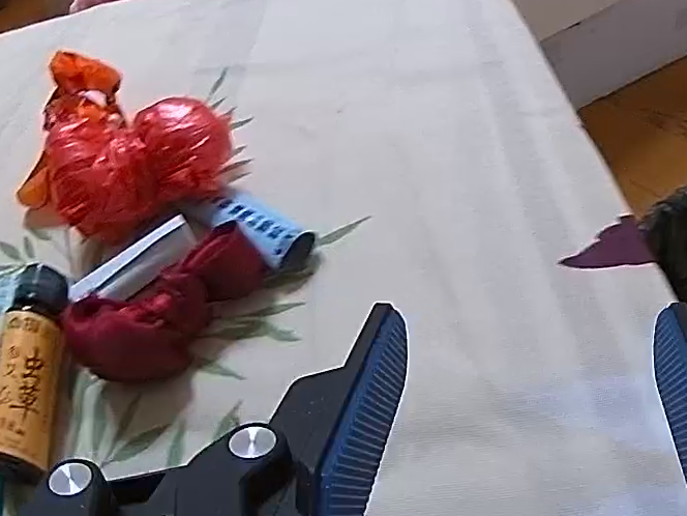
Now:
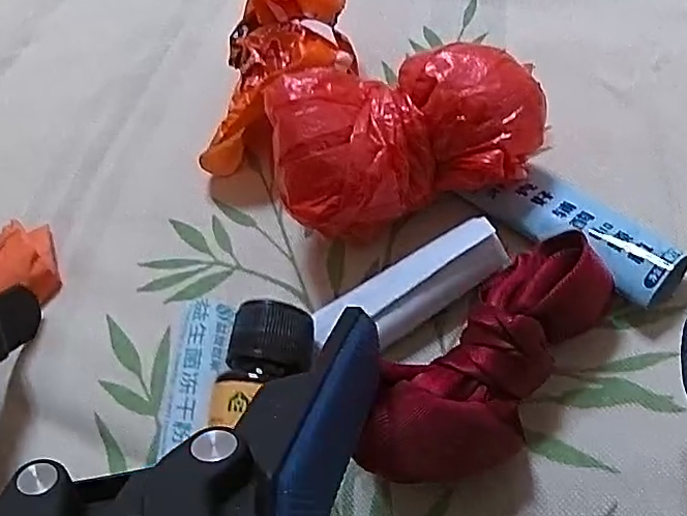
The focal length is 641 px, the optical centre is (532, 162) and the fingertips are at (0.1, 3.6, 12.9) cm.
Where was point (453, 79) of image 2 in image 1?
[162, 121]
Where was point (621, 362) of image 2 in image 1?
[265, 309]
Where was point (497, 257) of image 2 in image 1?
[186, 241]
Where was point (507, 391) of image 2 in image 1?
[175, 324]
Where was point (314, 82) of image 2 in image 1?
[75, 127]
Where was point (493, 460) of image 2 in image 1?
[164, 371]
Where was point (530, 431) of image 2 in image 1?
[196, 356]
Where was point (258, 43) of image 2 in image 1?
[55, 109]
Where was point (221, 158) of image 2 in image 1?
[34, 195]
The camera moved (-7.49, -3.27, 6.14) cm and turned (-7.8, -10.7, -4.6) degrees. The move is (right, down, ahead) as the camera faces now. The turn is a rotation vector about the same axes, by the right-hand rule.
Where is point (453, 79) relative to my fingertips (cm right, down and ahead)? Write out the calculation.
In image 1: (162, 121)
Lens distortion: too large to triangulate
Depth ≈ 17.0 cm
Right of the camera = (x - centre x) · depth / focal length = (453 - 532) · 17.0 / 641 = -2.1 cm
Down from the camera = (y - centre y) · depth / focal length = (79 - 162) · 17.0 / 641 = -2.2 cm
Offset = (right, down, depth) - fingertips = (-2.1, -2.2, 17.0) - (0.1, 3.6, 12.9) = (-2.2, -5.8, 4.1) cm
Would the fingertips close on that exact spot? no
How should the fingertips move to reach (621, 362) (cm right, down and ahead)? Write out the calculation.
In image 1: (265, 309)
Lens distortion: too large to triangulate
Depth ≈ 14.8 cm
Right of the camera ≈ 2.1 cm
Down from the camera ≈ 4.8 cm
Offset = (right, down, depth) - fingertips = (2.1, 4.8, 14.8) - (0.1, 3.6, 12.9) = (2.0, 1.2, 1.9) cm
Would the fingertips close on that exact spot? no
